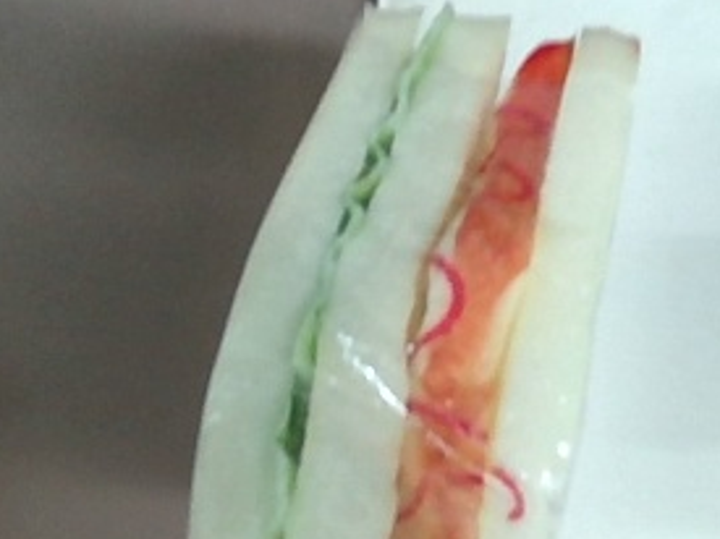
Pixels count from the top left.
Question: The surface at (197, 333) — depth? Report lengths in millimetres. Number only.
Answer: 353

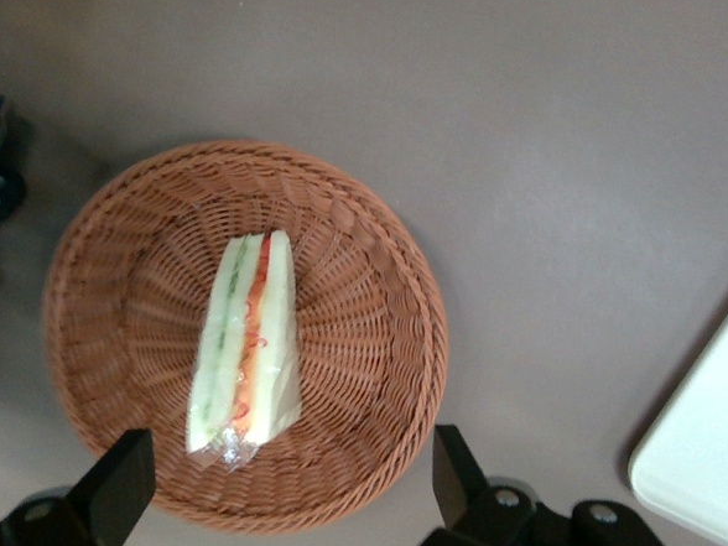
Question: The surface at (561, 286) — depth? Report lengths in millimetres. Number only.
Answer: 371

